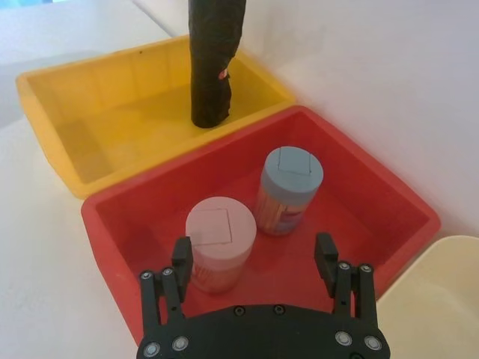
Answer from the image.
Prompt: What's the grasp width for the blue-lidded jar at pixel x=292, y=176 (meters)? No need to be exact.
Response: 0.04 meters

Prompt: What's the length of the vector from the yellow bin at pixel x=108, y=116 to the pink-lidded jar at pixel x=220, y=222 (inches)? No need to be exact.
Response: 10 inches

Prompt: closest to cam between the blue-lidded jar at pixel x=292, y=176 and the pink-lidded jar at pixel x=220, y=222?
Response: The pink-lidded jar

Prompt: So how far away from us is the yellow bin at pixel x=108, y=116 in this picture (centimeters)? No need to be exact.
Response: 37 centimeters

